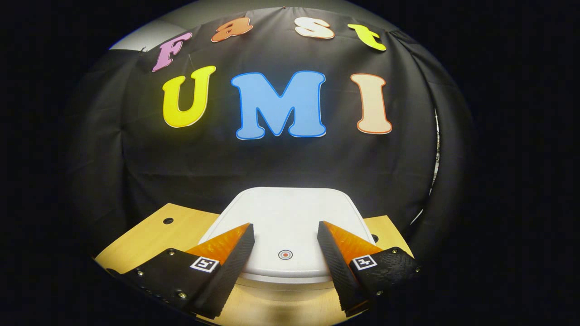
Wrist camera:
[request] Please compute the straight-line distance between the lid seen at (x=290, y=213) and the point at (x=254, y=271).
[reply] 0.112 m
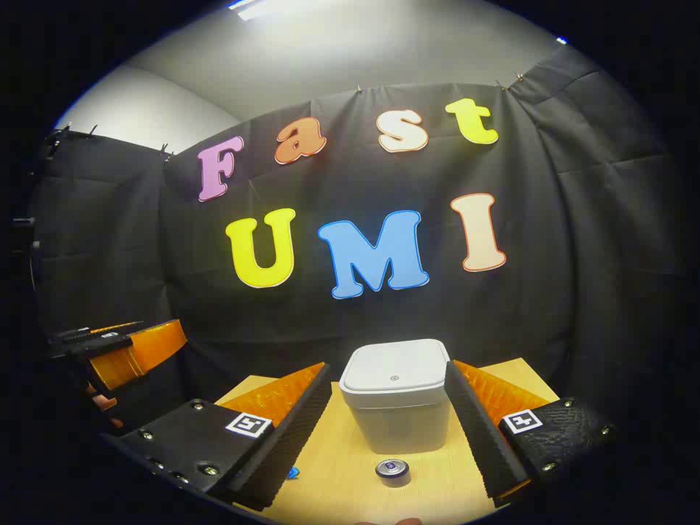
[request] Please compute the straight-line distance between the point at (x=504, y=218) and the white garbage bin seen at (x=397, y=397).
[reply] 0.787 m
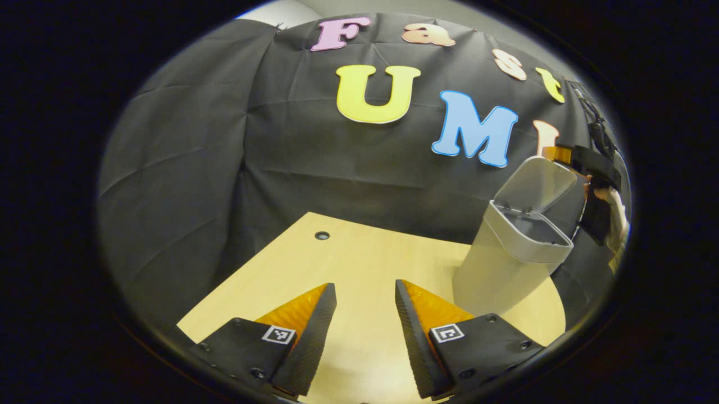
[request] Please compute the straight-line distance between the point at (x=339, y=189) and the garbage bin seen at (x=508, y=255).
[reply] 0.705 m
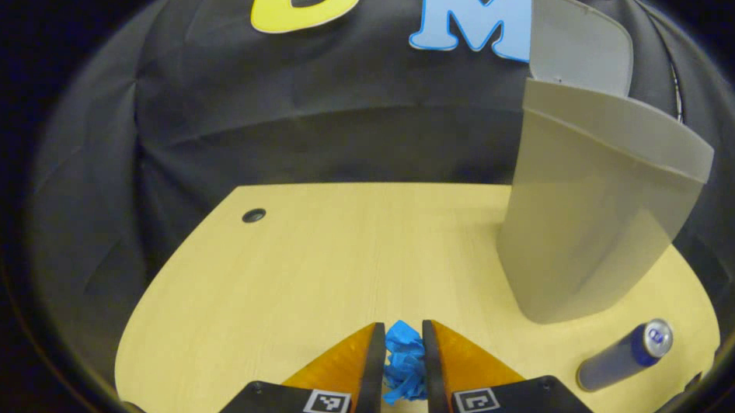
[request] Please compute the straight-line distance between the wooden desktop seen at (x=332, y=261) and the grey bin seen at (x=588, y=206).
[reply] 0.377 m
